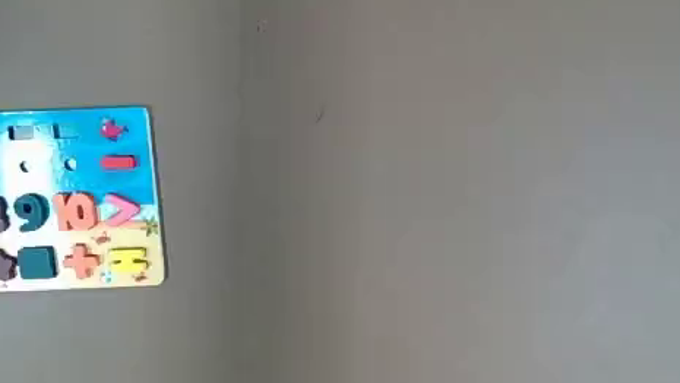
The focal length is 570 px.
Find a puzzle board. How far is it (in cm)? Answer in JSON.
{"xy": [28, 199], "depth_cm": 55.6}
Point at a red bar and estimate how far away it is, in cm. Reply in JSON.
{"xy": [116, 162], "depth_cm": 55.2}
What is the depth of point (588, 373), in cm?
58.3
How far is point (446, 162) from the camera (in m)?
0.551
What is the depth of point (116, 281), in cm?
57.1
